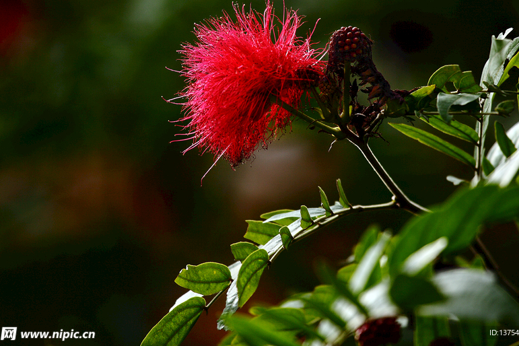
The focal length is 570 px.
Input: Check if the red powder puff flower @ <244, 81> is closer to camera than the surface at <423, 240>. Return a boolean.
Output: false
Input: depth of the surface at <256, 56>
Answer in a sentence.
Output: The depth is 19 centimetres.
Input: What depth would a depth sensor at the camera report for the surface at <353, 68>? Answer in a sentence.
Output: I'd estimate 17 centimetres.
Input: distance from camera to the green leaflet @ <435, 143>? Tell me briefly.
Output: Maybe 19 centimetres.
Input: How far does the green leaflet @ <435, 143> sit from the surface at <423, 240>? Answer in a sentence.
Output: It comes to 9 centimetres.
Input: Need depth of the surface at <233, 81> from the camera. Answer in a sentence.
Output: That's 19 centimetres.
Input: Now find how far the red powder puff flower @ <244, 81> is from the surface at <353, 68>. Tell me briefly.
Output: About 4 centimetres, straight-line.
